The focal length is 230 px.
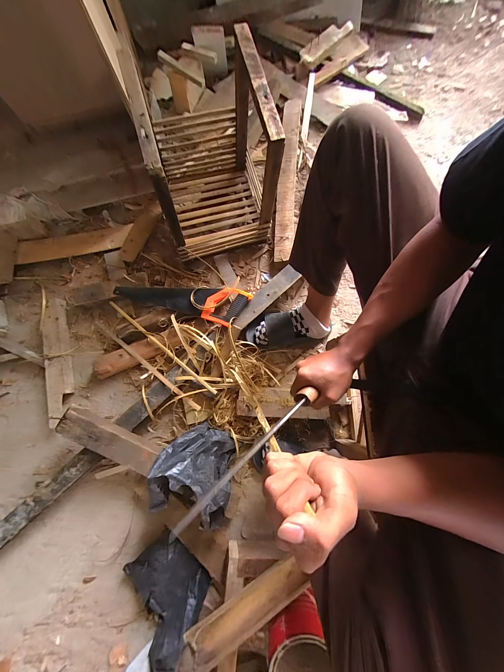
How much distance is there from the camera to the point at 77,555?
632mm

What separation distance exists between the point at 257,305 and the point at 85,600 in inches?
36.52

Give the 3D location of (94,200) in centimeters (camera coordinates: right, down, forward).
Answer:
(-58.5, -50.4, 84.4)

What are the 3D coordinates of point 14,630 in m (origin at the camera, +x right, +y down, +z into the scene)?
(-0.625, 0.773, 0.595)

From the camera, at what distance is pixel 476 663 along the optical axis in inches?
8.73

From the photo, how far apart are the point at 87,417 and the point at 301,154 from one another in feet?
3.736

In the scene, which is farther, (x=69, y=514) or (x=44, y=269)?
(x=44, y=269)

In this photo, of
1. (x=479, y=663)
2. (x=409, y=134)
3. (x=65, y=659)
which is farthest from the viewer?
(x=409, y=134)

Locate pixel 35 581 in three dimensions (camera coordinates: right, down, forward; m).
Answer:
(-0.591, 0.669, 0.618)

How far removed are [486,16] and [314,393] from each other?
6.507ft

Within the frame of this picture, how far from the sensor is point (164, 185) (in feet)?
1.506

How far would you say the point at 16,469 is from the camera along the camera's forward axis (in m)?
0.679

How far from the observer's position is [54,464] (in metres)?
0.679

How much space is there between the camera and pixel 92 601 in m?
0.604

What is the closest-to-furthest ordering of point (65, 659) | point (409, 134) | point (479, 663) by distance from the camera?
point (479, 663) → point (65, 659) → point (409, 134)

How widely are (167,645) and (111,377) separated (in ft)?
2.120

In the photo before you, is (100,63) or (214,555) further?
(100,63)

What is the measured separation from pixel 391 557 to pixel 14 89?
152.8cm

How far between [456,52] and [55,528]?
2406mm

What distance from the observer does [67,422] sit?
23.37 inches

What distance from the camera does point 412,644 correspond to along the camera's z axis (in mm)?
235

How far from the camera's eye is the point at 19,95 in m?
0.763
